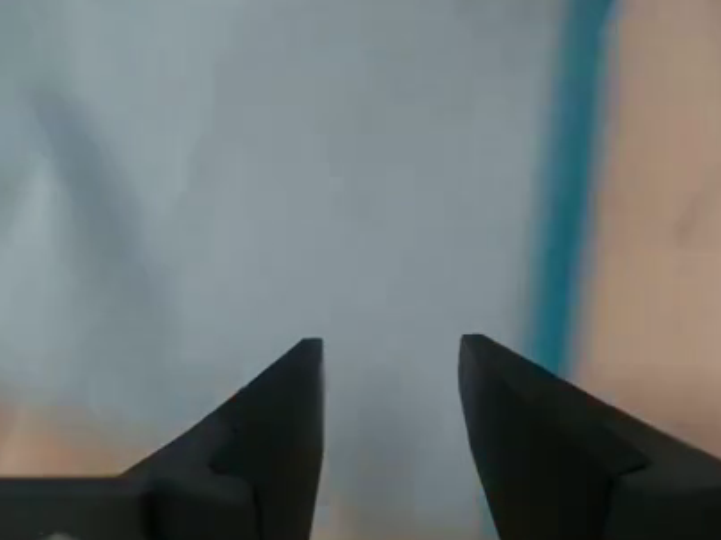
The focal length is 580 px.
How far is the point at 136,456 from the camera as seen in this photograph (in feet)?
0.45

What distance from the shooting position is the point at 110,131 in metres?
0.18

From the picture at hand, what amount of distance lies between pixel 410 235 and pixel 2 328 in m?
0.11

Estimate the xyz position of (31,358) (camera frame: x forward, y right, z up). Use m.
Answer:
(0.150, -0.088, -0.024)

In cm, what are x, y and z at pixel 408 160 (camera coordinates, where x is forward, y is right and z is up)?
(16.1, 1.3, 3.1)

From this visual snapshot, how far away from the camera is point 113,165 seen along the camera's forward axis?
0.568ft

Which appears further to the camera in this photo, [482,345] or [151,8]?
[151,8]

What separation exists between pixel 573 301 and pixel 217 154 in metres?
0.11

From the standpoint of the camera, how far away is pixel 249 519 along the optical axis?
5.4cm

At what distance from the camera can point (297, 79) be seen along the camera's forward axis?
178mm

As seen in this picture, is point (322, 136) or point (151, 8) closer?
point (322, 136)

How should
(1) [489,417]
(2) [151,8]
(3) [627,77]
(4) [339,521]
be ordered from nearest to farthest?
1. (1) [489,417]
2. (4) [339,521]
3. (3) [627,77]
4. (2) [151,8]

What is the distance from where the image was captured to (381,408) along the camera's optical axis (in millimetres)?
135

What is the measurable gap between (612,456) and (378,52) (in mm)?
146

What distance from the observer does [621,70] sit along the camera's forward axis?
165mm

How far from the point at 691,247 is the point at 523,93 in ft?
0.20

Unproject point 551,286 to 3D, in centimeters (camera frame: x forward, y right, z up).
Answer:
(14.2, 4.6, -0.4)

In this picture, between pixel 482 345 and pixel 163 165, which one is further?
pixel 163 165

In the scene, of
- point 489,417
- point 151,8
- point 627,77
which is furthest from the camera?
point 151,8

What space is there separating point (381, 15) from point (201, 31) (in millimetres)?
61

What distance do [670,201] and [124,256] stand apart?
0.475ft

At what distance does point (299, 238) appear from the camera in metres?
0.15

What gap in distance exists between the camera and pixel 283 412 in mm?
74
